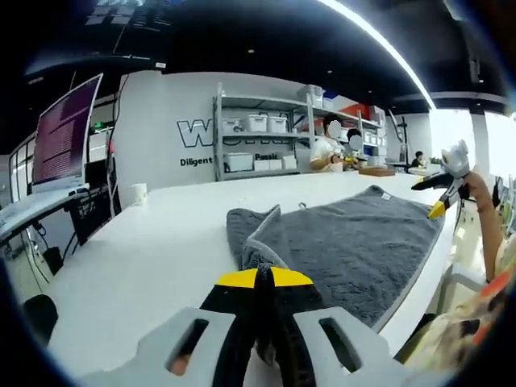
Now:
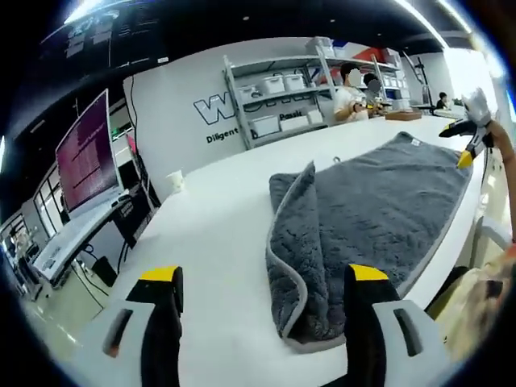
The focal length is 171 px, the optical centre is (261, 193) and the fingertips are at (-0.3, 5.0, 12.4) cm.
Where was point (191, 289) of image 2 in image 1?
[130, 304]
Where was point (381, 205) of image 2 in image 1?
[344, 254]
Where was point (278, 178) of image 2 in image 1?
[237, 213]
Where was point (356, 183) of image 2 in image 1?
[320, 230]
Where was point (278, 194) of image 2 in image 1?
[235, 229]
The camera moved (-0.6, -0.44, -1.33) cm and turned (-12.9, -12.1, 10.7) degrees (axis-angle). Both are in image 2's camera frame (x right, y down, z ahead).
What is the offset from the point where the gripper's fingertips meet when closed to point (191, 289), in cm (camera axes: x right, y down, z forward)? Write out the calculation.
Match in image 1: (130, 304)
Lens distortion: too large to triangulate
Depth by eye ≈ 18.1 cm
Right of the camera ≈ -8.9 cm
Down from the camera ≈ 12.4 cm
Offset = (right, down, depth) - fingertips = (-8.9, 12.4, 18.1) - (-0.3, 5.0, 12.4) = (-8.6, 7.4, 5.7) cm
If I closed now, would that point be between the fingertips? no
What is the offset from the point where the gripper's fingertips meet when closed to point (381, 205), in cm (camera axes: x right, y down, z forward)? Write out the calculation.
Match in image 1: (344, 254)
Lens distortion: too large to triangulate
Depth by eye ≈ 21.2 cm
Right of the camera ≈ 18.2 cm
Down from the camera ≈ 1.9 cm
Offset = (right, down, depth) - fingertips = (18.2, 1.9, 21.2) - (-0.3, 5.0, 12.4) = (18.5, -3.1, 8.8) cm
If I closed now, would that point be between the fingertips? no
